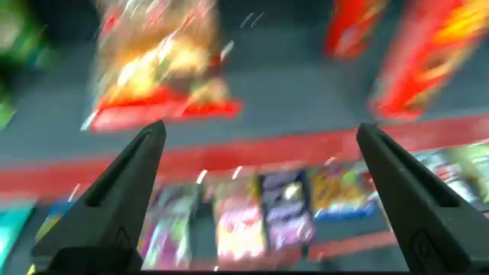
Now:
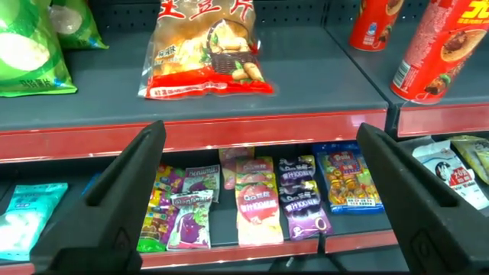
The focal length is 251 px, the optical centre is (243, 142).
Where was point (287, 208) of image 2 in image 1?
[269, 215]
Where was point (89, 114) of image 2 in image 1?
[23, 154]
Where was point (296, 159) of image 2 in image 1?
hidden
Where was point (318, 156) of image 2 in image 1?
hidden
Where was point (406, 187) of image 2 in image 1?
on the gripper
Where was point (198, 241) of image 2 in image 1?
[176, 260]
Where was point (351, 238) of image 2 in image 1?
[334, 244]
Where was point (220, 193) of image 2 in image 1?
[198, 205]
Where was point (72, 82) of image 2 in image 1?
[10, 112]
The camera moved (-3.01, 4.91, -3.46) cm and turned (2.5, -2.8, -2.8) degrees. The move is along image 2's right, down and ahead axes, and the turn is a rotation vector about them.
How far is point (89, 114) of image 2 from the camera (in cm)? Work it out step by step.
Same point in image 1: (23, 154)
Lens distortion: small
With the camera's turn undone = (23, 154) rotated by (-2.5, 2.8, 2.8) degrees = (43, 154)
Disparity in x = 43 − 89 = -46 px
Pixels from centre = 43 − 243 = -200 px
Depth = (focal length × move right − pixels from centre × move ahead) / disparity = (251 × (-3.01) − (-200) × (-3.46)) / (-46) = (-755.51 − 692) / (-46) = -1447.51 / (-46) = 31.5 cm
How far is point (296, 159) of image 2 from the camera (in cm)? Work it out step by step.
Same point in image 1: hidden, so can't triangulate
Depth by eye ≈ 77.4 cm
